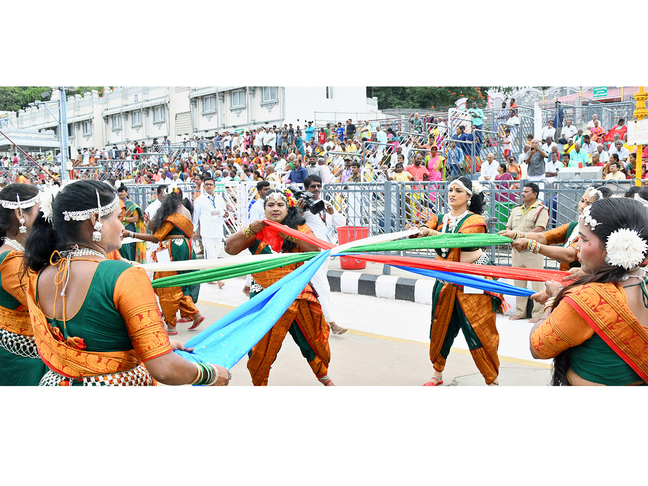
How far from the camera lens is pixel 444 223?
15.0ft

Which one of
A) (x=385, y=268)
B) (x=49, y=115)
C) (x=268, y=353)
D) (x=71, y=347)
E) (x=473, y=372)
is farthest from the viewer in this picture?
(x=49, y=115)

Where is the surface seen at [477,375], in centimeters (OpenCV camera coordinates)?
(134, 116, 480)

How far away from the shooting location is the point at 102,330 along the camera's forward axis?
2068mm

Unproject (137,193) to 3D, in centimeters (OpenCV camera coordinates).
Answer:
(-427, -113, 1256)

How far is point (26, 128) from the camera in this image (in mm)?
43656

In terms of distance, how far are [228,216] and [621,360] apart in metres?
11.3

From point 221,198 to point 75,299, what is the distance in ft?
28.9

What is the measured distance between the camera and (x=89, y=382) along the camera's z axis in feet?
7.01

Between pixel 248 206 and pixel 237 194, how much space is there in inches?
18.0

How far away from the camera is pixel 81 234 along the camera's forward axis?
2117mm

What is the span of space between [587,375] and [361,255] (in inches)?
74.2

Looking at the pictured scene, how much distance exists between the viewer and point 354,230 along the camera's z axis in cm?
933

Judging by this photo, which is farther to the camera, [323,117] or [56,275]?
[323,117]

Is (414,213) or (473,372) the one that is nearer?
(473,372)

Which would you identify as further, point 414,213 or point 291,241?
point 414,213

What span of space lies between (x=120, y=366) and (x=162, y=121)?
37026 mm

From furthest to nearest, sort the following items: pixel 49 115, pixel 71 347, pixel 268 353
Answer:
pixel 49 115 > pixel 268 353 > pixel 71 347

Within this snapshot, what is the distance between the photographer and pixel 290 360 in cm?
532

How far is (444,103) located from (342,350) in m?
29.2

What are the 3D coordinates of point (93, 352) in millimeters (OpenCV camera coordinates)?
(-883, 421, 2105)

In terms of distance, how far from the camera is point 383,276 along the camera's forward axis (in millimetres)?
8188

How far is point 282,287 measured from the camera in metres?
3.42
